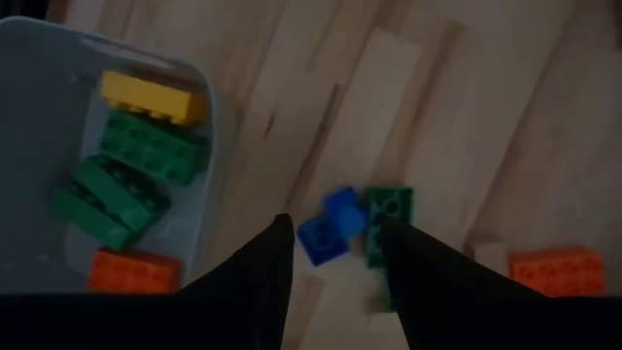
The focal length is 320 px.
> In the image from the wrist camera, what shift lines the gripper up on the orange block at pixel (128,272)? Use a full sentence.
The alignment correction needed for the orange block at pixel (128,272) in the gripper frame is 15.6 cm to the left and 9.9 cm down.
> Relative to my fingertips, how far to the side is the yellow brick at pixel (132,93)? Use a full sentence.
In the left-right direction, the yellow brick at pixel (132,93) is displaced from the claw by 13.8 cm to the left.
> Distance, please: fingertips to the blue block at pixel (325,244). Use a full sentence.
The gap between the jaw tips and the blue block at pixel (325,244) is about 13.0 cm.
> How should I move — left/right, up/down — so the gripper aims at the green brick at pixel (152,145)? Use a full sentence.
Aiming the tool tip at the green brick at pixel (152,145) without moving forward requires 11.9 cm to the left and 0.4 cm up.
> Determine the axial distance between the fingertips and the green brick at pixel (152,145). Use a full sentence.
Projected onto the approach axis, the distance from the fingertips to the green brick at pixel (152,145) comes to 10.9 cm.
> Along the gripper's pointing direction, how far is the fingertip plane from the orange block at pixel (128,272)? Use a full sentence.
To be level with the orange block at pixel (128,272), the gripper must still advance 10.9 cm.
